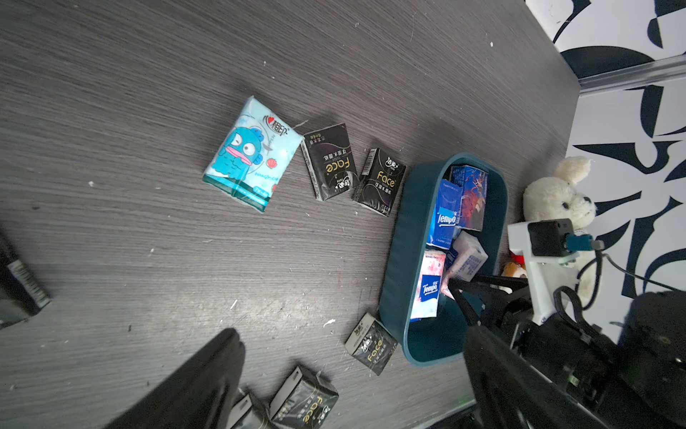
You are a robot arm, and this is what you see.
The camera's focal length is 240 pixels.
- Please report the distance between the lens and the blue packet at x=246, y=168.
- 19.4 cm
- How long is the blue packet at x=246, y=168?
- 7.2 cm
- Checking: how far is the dark teal storage box from my camera right now?
- 33.6 cm
